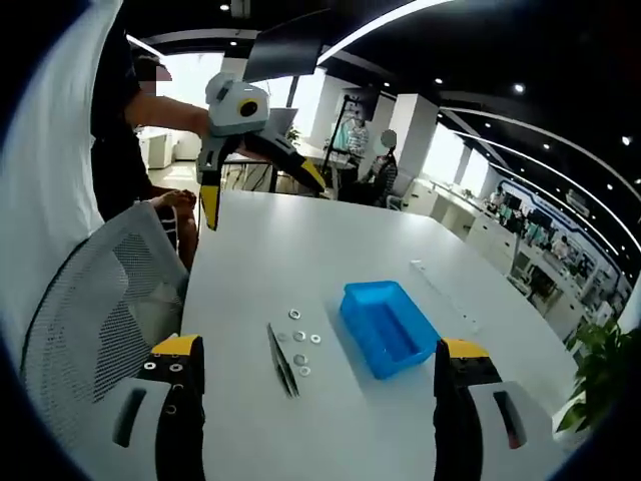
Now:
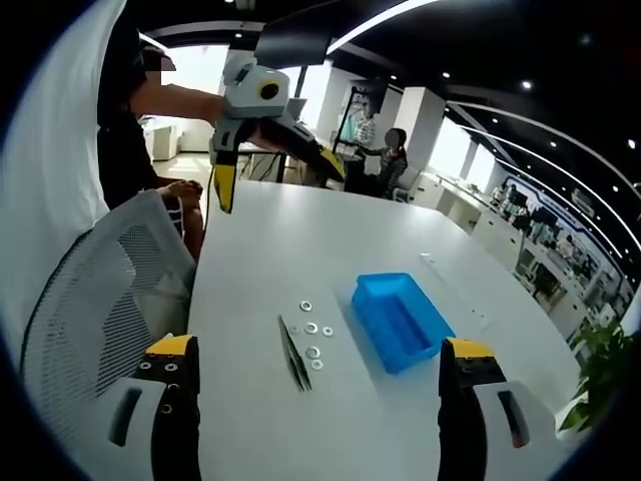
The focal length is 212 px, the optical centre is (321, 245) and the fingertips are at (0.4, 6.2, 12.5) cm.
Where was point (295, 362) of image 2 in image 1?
[283, 369]
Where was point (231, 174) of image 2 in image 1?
[215, 194]
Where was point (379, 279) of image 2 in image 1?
[367, 287]
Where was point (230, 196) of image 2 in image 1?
[215, 215]
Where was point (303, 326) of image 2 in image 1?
[292, 333]
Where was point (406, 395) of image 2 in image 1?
[394, 400]
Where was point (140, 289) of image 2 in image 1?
[135, 297]
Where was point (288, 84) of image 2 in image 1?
[268, 101]
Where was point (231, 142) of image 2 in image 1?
[215, 161]
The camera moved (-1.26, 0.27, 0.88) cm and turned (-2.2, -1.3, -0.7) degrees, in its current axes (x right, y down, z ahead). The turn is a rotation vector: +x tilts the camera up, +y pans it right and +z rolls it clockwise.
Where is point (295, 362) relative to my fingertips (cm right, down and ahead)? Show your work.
Match in image 1: (283, 369)
Lens distortion: too large to triangulate
Depth ≈ 24.3 cm
Right of the camera ≈ -3.4 cm
Down from the camera ≈ 15.2 cm
From the fingertips = (right, down, depth) − fingertips = (-3.4, 15.2, 24.3) − (0.4, 6.2, 12.5) = (-3.8, 9.0, 11.8) cm
Would closing now pinch that exact spot? no
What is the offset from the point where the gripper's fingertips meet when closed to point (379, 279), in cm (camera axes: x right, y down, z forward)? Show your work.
Match in image 1: (367, 287)
Lens distortion: small
Without the rotation = (367, 287) rotated by (2.2, 1.3, 0.7) degrees = (371, 279)
Disparity in x = 371 − 379 = -8 px, too small to triangulate
Depth ≈ 36.4 cm
Right of the camera ≈ 10.3 cm
Down from the camera ≈ 6.0 cm
From the fingertips = (right, down, depth) − fingertips = (10.3, 6.0, 36.4) − (0.4, 6.2, 12.5) = (9.9, -0.2, 23.9) cm
Would closing now pinch that exact spot? no
